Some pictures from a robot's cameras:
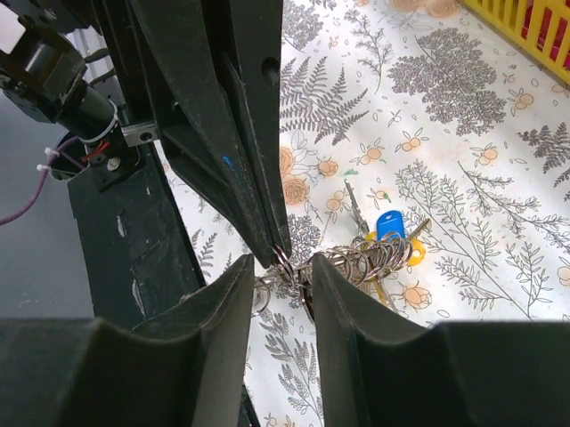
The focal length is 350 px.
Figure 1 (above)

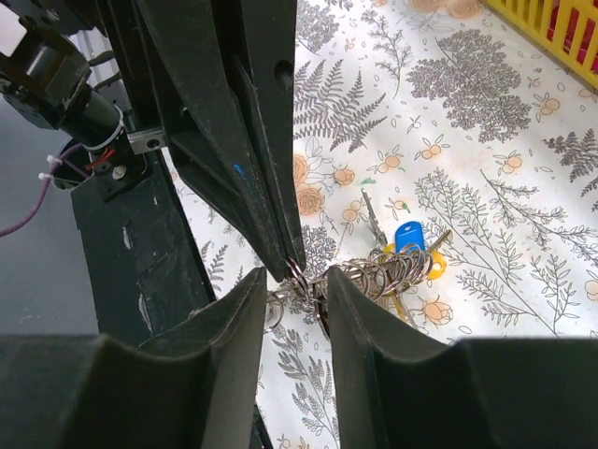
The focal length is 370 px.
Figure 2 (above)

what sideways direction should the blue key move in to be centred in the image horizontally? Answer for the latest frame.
Left.
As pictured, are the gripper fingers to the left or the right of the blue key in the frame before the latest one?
Left.
